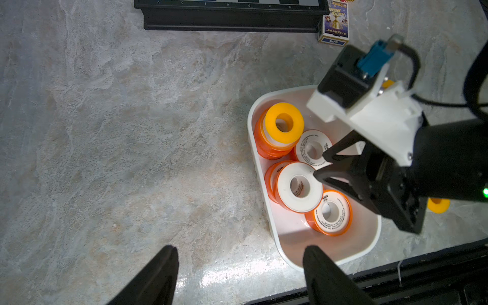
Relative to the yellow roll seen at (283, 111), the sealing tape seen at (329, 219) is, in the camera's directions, 9 centimeters to the right, 16 centimeters down and 4 centimeters forward.
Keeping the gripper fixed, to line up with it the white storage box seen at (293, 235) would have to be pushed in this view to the left.
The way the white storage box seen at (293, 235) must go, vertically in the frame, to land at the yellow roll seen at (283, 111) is up.
